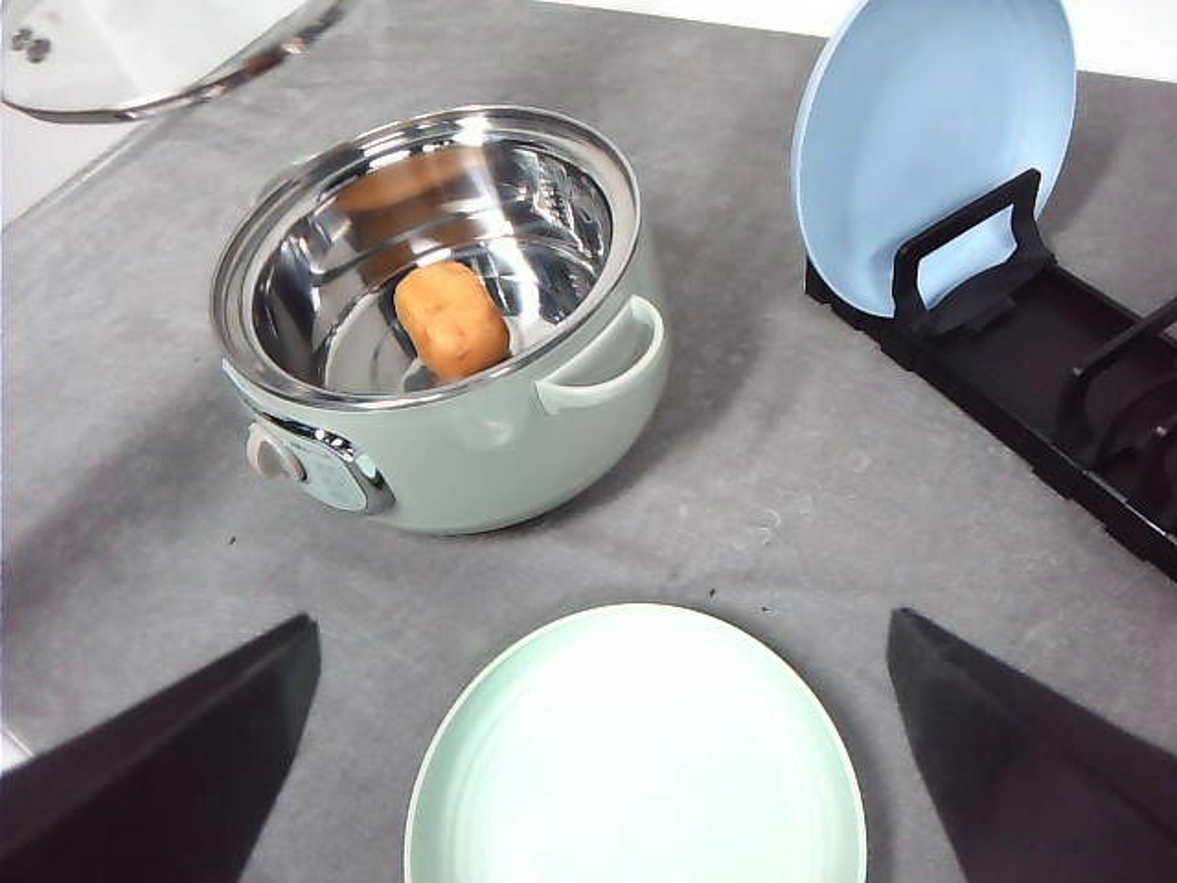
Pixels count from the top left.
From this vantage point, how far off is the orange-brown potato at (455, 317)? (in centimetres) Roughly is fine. roughly 47 centimetres
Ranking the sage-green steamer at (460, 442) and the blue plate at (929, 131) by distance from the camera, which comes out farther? the blue plate
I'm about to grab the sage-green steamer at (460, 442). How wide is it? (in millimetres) roughly 223 millimetres
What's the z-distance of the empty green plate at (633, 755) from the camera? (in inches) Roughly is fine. roughly 16 inches
